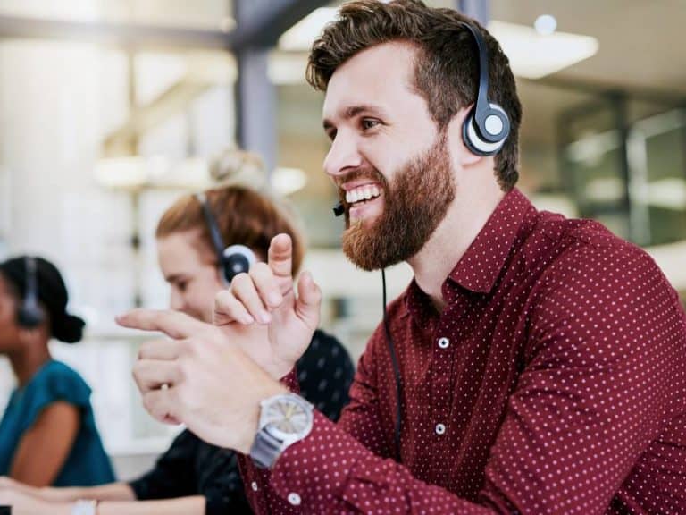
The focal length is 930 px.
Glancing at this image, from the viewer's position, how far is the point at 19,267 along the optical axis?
2707mm

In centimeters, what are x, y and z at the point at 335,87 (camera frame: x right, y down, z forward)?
(-1, -24, 129)

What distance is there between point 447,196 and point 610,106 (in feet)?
7.45

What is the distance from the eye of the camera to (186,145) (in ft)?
12.7

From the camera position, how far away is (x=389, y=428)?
136 centimetres

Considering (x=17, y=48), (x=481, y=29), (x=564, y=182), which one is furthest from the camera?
(x=17, y=48)

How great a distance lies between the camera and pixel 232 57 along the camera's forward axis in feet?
10.4

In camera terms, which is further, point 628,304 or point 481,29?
point 481,29

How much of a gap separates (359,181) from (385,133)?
0.24ft

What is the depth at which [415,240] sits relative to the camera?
4.01ft

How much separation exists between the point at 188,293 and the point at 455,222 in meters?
0.78

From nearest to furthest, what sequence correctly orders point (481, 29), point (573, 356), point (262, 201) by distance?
point (573, 356) < point (481, 29) < point (262, 201)

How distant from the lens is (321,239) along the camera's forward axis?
3109mm

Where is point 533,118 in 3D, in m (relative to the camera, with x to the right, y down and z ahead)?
(0.48, -0.35, 2.34)

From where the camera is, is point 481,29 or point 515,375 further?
point 481,29

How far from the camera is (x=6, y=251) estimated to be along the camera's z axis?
4299 millimetres

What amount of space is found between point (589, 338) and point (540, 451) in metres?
0.13

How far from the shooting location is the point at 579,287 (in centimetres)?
100

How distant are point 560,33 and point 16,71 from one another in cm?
293

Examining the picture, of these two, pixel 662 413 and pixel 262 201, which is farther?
pixel 262 201

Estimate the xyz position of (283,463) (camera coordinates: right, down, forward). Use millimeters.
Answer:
(-53, 185, 833)

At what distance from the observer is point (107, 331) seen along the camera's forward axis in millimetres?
3830

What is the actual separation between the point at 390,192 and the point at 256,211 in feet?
2.28
